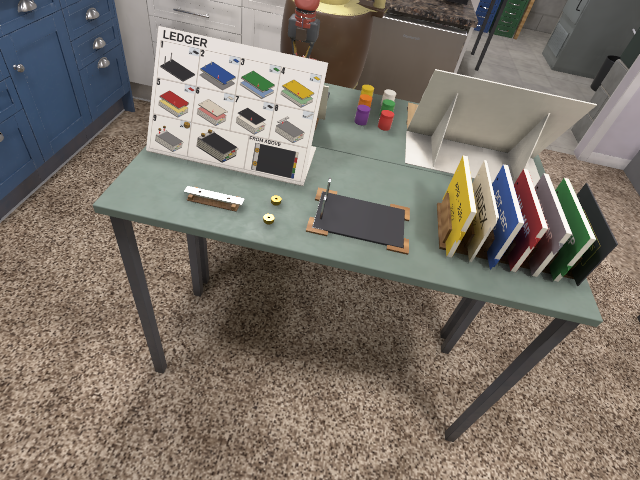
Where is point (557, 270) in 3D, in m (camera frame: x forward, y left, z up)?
(0.934, -0.541, -0.069)

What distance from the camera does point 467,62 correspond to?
420.8 cm

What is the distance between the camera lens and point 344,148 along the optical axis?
48.02 inches

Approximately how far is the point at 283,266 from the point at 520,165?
3.650 feet

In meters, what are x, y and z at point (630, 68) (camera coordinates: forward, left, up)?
(2.714, -2.055, 1.135)

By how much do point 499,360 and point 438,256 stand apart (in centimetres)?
104.8

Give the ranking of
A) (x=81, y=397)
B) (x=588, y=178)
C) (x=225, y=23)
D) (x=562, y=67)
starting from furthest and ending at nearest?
(x=562, y=67) → (x=588, y=178) → (x=225, y=23) → (x=81, y=397)

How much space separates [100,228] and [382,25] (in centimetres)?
173.7

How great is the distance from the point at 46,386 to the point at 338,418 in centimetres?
102.0

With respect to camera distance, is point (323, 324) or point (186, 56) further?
point (323, 324)

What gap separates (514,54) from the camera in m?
4.601

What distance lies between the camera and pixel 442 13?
6.740ft

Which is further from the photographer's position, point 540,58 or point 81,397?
point 540,58

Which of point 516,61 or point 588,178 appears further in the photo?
point 516,61

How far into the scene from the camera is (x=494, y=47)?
15.327 ft

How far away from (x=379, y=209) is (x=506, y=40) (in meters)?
4.982

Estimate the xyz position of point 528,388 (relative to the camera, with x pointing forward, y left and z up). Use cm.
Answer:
(167.5, -85.2, -60.7)

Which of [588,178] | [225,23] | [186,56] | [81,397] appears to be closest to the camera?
[186,56]

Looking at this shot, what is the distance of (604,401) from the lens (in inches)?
66.28

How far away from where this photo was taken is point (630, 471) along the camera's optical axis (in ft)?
4.911

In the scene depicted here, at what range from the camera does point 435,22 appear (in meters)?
2.137

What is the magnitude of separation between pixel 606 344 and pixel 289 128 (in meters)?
1.814

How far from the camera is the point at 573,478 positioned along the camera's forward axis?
145.0 cm
